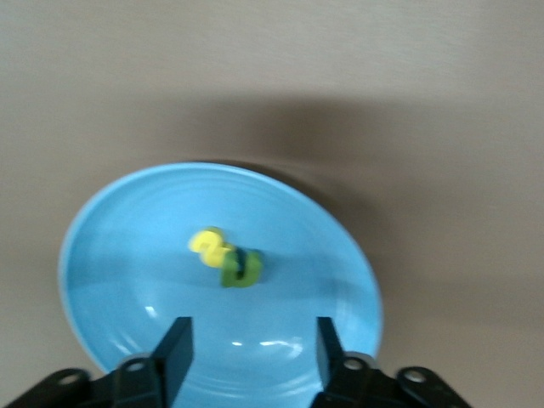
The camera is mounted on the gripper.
The straight-line distance between the gripper tips and the round medium-blue plate at (128, 297) is 107 mm.
